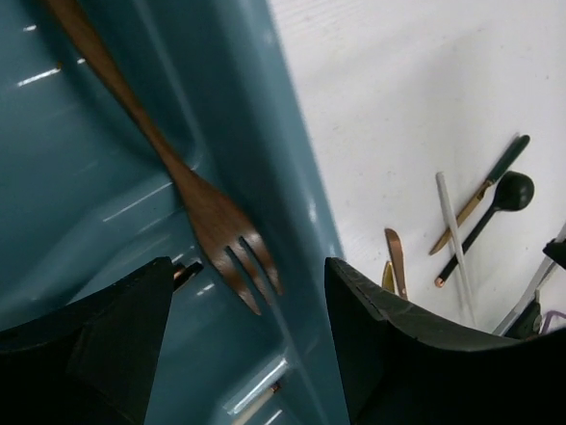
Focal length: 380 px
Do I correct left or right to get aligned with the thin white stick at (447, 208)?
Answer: Going by the photo, right.
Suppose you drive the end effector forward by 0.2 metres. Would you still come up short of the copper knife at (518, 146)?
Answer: yes
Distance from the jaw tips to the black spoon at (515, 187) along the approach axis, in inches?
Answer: 8.5 inches ahead.
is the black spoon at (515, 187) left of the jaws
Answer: no
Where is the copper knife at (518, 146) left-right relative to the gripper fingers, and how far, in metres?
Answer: About 0.299 metres right.
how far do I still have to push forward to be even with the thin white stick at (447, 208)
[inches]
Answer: Around 6.6 inches forward.
